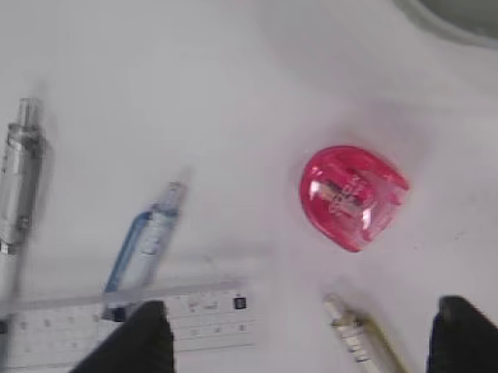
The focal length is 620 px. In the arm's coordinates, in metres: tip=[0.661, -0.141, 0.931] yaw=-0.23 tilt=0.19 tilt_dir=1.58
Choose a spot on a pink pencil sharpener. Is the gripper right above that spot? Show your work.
Pink pencil sharpener: at (350, 191)
Where the gripper would land: (307, 174)
Error right in the image: about 0.017 m
Error up in the image: about -0.007 m
Image right, in the arm's axes = (cos(yaw), sin(yaw)) = (cos(-0.23), sin(-0.23)) = (0.974, -0.228)
Image up, in the arm's axes = (-sin(yaw), cos(yaw)) = (0.228, 0.974)
Move = error right * image right + error up * image up = 0.017 * (0.974, -0.228) + (-0.007) * (0.228, 0.974) = (0.015, -0.011) m
Goal = tip + move = (0.661, -0.141) + (0.015, -0.011) = (0.676, -0.152) m
Distance to move = sqrt(0.015^2 + (-0.011)^2) = 0.019 m
Lined up (within 0.02 m)? 0.019 < 0.02, so yes
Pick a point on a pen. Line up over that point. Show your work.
Pen: at (357, 330)
Where the gripper would land: (307, 174)
Error right in the image: about 0.021 m
Error up in the image: about -0.067 m
Image right, in the arm's axes = (cos(yaw), sin(yaw)) = (cos(-0.23), sin(-0.23)) = (0.974, -0.228)
Image up, in the arm's axes = (-sin(yaw), cos(yaw)) = (0.228, 0.974)
Move = error right * image right + error up * image up = 0.021 * (0.974, -0.228) + (-0.067) * (0.228, 0.974) = (0.005, -0.070) m
Goal = tip + move = (0.661, -0.141) + (0.005, -0.070) = (0.666, -0.211) m
Distance to move = sqrt(0.005^2 + (-0.070)^2) = 0.070 m
Already lined up (within 0.02 m)? 0.070 >= 0.02, so no
